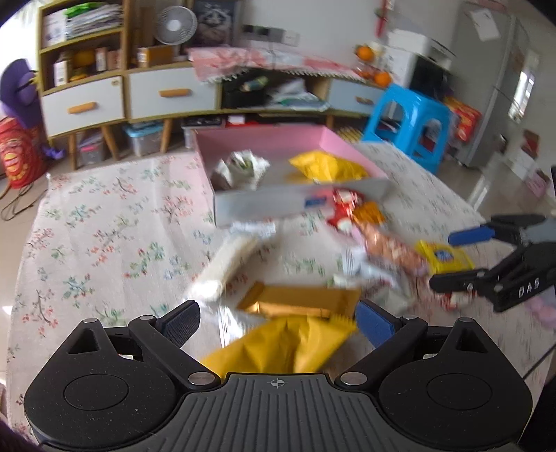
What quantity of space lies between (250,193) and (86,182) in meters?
0.28

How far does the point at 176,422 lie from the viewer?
1.65 inches

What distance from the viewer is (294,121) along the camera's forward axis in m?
1.21

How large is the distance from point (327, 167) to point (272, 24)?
4.016 ft

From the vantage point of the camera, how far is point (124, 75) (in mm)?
715

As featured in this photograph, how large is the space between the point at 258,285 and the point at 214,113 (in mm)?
1048

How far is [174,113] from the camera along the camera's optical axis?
93.1cm

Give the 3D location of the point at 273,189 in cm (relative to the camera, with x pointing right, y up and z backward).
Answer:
(-0.6, 5.6, -28.4)

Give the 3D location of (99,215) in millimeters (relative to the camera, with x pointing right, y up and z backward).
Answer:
(-235, 32, -280)

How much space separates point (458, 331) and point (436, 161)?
142.7cm

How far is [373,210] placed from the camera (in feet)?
1.04

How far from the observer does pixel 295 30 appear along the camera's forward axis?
1067 mm

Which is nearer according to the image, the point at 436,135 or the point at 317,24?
the point at 317,24

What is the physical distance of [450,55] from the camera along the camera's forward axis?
108.3cm

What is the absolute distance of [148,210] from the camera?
300 mm

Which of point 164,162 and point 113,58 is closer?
point 164,162

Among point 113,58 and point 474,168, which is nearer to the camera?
point 113,58
